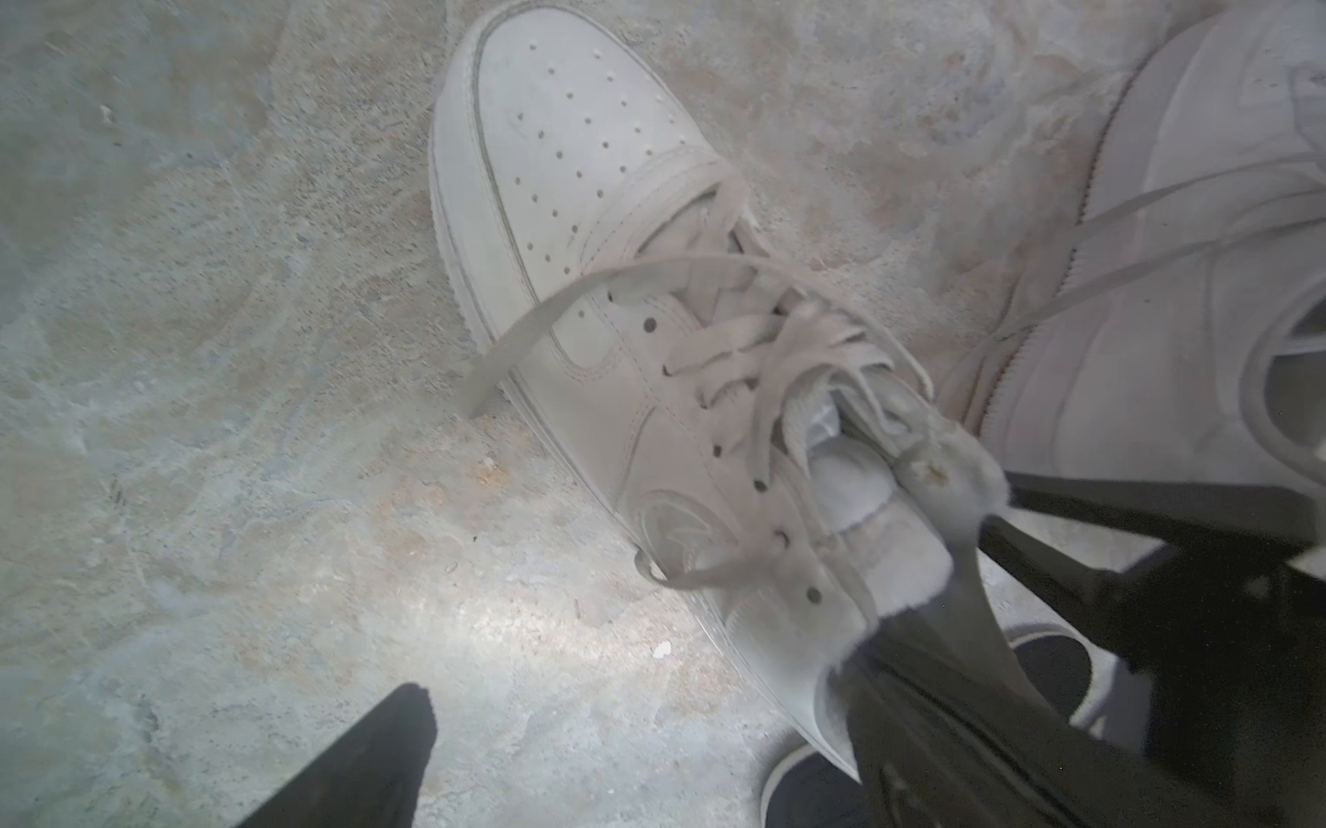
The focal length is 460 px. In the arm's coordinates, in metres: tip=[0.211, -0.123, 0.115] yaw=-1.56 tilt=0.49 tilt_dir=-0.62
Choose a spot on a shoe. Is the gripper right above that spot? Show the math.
Shoe: at (594, 287)
Where the gripper would land: (570, 545)
Error right in the picture ~ 0.001 m
Error up in the picture ~ 0.088 m
Picture right, in the arm's axes = (cos(yaw), sin(yaw)) = (cos(-1.56), sin(-1.56)) = (0.011, -1.000)
Picture up, in the arm's axes = (-sin(yaw), cos(yaw)) = (1.000, 0.011)
Move = error right * picture right + error up * picture up = 0.001 * (0.011, -1.000) + 0.088 * (1.000, 0.011) = (0.088, 0.000) m
Goal = tip + move = (0.211, -0.123) + (0.088, 0.000) = (0.299, -0.123) m
Distance to move = sqrt(0.088**2 + 0.000**2) = 0.088 m
Lined up (within 0.02 m)? 0.088 >= 0.02, so no
